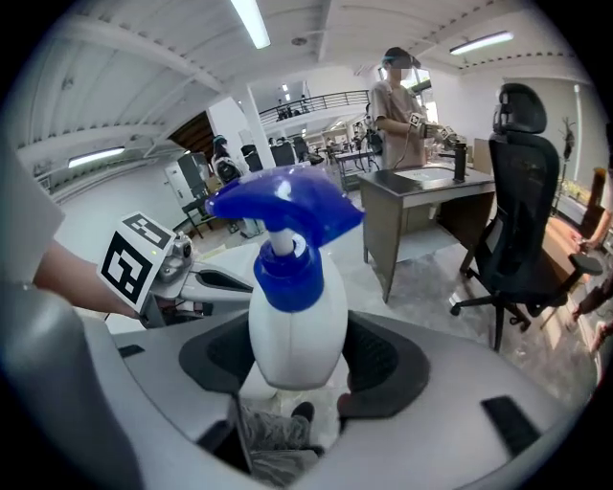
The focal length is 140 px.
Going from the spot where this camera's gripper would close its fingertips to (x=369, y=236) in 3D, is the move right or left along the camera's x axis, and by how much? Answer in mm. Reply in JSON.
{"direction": "right", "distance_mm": 471}

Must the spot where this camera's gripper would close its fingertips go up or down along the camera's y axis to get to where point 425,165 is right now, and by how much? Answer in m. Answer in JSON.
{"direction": "up", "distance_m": 0.653}

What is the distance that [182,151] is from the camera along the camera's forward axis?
339.3 centimetres

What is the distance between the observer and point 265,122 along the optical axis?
6.143 meters

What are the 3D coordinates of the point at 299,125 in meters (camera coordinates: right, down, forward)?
(-0.333, -6.581, 6.863)

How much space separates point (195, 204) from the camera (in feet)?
8.569

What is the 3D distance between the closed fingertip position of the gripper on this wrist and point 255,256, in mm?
723

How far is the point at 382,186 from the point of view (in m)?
0.607

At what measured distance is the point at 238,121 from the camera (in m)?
3.316

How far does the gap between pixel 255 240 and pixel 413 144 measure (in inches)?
85.34

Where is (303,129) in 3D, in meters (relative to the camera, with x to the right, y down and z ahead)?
(-0.122, -6.631, 7.243)

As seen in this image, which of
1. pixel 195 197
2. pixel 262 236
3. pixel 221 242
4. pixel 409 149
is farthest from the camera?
pixel 195 197

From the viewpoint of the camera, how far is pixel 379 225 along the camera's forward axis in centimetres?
76.7

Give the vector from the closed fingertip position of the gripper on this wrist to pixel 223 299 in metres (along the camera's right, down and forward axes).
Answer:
(-0.089, 0.014, 0.044)

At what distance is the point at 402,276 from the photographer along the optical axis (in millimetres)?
1012

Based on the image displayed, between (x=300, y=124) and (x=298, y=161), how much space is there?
237.73 inches

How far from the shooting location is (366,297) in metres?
0.979

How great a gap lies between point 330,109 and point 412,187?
28.608ft

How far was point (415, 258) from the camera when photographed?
1.094m

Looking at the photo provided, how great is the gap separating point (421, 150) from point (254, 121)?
9.181 feet

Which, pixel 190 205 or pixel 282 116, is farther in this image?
pixel 282 116

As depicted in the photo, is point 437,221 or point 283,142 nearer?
point 437,221

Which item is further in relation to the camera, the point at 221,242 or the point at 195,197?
the point at 195,197

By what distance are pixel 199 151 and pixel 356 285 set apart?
5062 millimetres

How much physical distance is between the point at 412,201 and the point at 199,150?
5.086m

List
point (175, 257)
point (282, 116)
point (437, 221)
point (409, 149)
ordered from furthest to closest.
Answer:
point (282, 116)
point (437, 221)
point (409, 149)
point (175, 257)

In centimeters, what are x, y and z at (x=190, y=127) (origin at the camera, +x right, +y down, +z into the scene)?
(-286.0, -285.3, 243.9)
